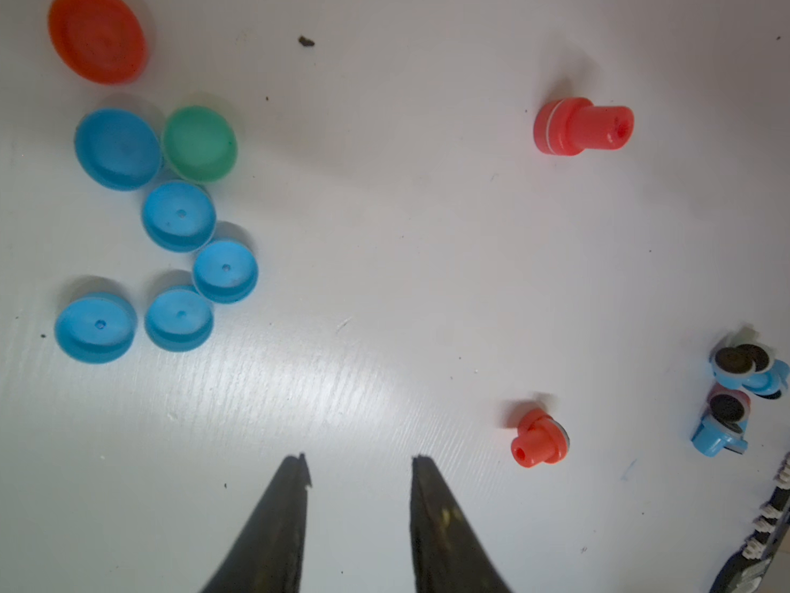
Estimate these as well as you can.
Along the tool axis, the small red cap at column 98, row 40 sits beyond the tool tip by 0.076m.
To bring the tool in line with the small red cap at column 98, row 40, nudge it left.
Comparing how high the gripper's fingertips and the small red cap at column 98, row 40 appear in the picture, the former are lower.
